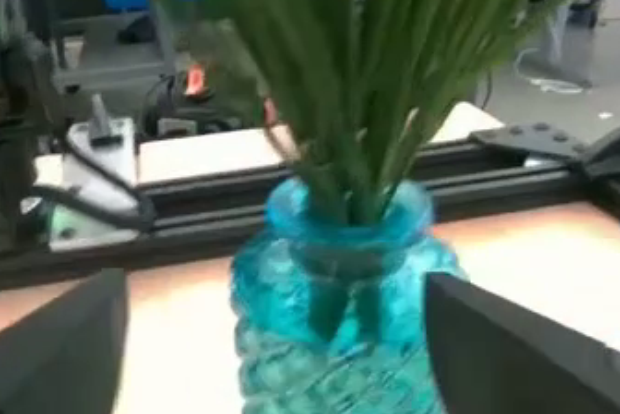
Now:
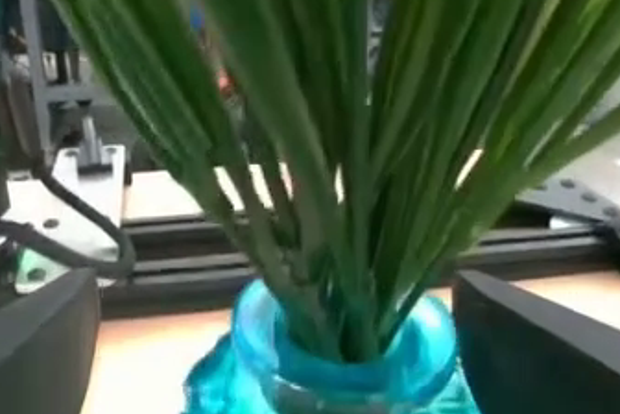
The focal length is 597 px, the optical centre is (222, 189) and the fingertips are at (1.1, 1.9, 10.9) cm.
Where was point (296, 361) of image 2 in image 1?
[314, 235]
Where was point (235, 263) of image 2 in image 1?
[241, 213]
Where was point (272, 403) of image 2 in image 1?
[299, 263]
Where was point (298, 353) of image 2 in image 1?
[316, 227]
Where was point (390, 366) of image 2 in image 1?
[385, 224]
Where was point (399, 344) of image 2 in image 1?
[390, 215]
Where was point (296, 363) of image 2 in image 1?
[314, 236]
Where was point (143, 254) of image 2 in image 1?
[161, 211]
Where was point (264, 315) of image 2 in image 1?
[286, 202]
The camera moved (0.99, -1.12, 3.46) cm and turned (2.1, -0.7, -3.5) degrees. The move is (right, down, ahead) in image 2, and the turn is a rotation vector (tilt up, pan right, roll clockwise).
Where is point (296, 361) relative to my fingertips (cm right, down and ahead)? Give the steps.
Match in image 1: (314, 235)
Lens distortion: small
Without the rotation = (314, 235) rotated by (-2.1, 0.7, 3.5) degrees = (318, 263)
Disparity in y = 263 - 361 = -98 px
Pixels from centre = 263 - 189 = 74 px
Depth = (focal length × move down - pixels from centre × move ahead) / disparity = (597 × (-1.12) - 74 × 3.46) / (-98) = (-668.64 - 256.04) / (-98) = -924.68 / (-98) = 9.4 cm
Right of the camera = (x - centre x) × depth / focal length = (296 - 222) × 9.4 / 597 = 1.2 cm
Down from the camera = (y - centre y) × depth / focal length = (361 - 189) × 9.4 / 597 = 2.7 cm
Offset = (right, down, depth) - fingertips = (1.2, 2.7, 9.4) - (1.1, 1.9, 10.9) = (0.1, 0.8, -1.5) cm
Would the fingertips close on that exact spot? yes
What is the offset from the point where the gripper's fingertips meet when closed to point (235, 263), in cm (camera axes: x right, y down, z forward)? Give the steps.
Match in image 1: (241, 213)
Lens distortion: small
Without the rotation = (241, 213) rotated by (-2.1, 0.7, 3.5) degrees = (246, 236)
Disparity in y = 236 - 263 = -27 px
Pixels from centre = 236 - 189 = 47 px
Depth = (focal length × move down - pixels from centre × move ahead) / disparity = (597 × (-1.12) - 47 × 3.46) / (-27) = (-668.64 - 162.62) / (-27) = -831.26 / (-27) = 30.8 cm
Right of the camera = (x - centre x) × depth / focal length = (235 - 222) × 30.8 / 597 = 0.7 cm
Down from the camera = (y - centre y) × depth / focal length = (263 - 189) × 30.8 / 597 = 3.8 cm
Offset = (right, down, depth) - fingertips = (0.7, 3.8, 30.8) - (1.1, 1.9, 10.9) = (-0.4, 1.9, 19.9) cm
Would the fingertips close on that exact spot? no
